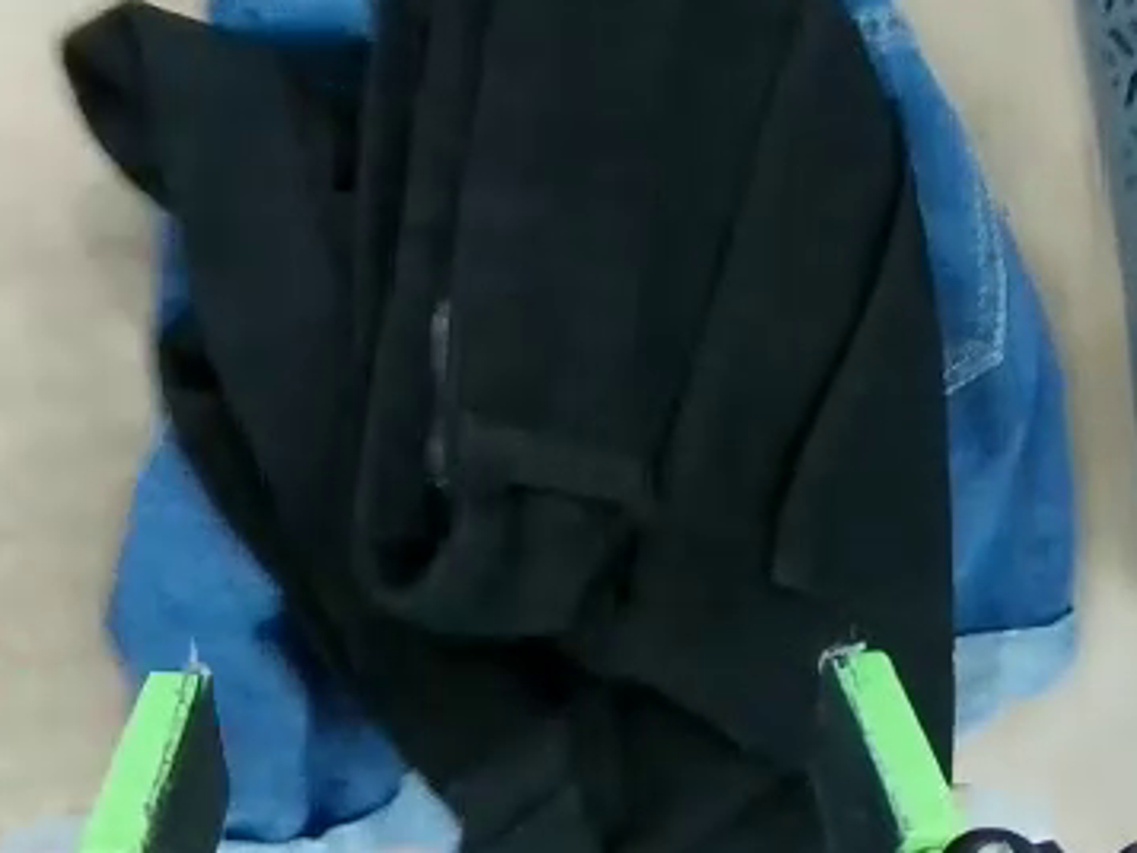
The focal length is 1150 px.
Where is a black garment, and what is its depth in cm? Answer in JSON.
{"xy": [552, 358], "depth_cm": 22.9}
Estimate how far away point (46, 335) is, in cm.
30.0
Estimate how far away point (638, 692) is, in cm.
25.7
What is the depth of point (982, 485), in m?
0.311
